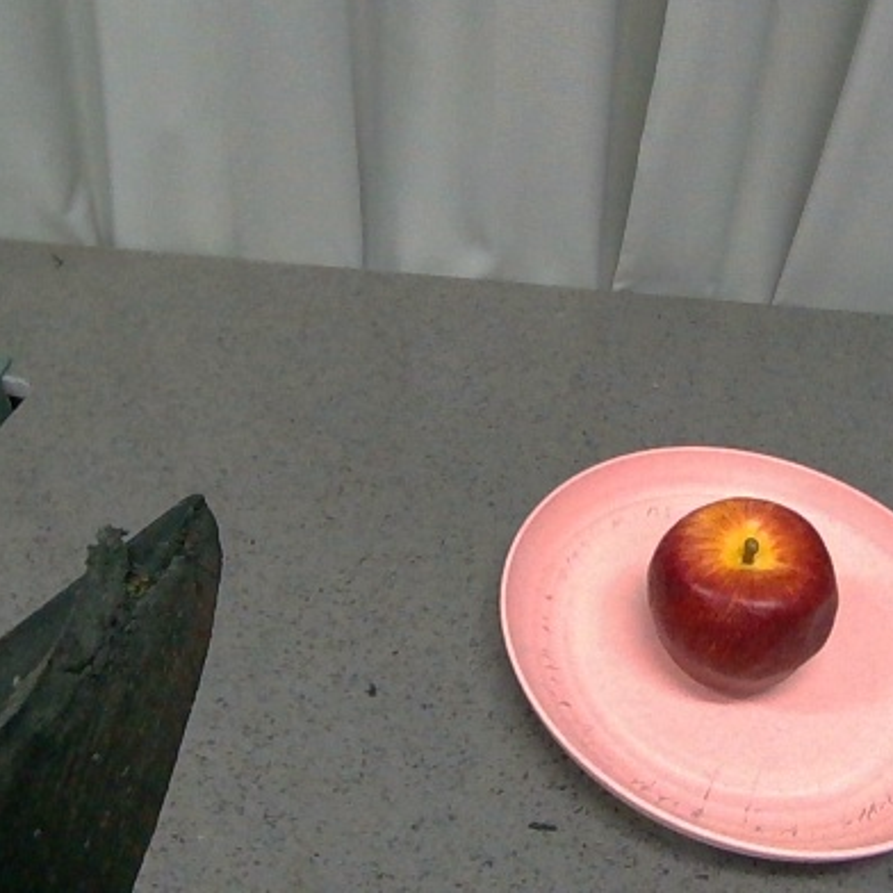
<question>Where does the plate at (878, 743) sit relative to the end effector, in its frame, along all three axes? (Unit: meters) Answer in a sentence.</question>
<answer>My fingers reach the plate at (878, 743) once I move 0.152 m right, 0.273 m down and 0.176 m forward.</answer>
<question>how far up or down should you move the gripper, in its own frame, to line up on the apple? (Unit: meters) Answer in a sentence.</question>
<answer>In the gripper frame, the vertical correction needed to align with the apple is 0.199 m down.</answer>
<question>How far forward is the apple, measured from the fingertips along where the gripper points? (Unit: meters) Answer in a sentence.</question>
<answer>The fingertips would draw level with the apple after a forward move of 0.203 m.</answer>
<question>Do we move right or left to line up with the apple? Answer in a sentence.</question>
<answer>Relative to my fingers, the apple is on my right.</answer>
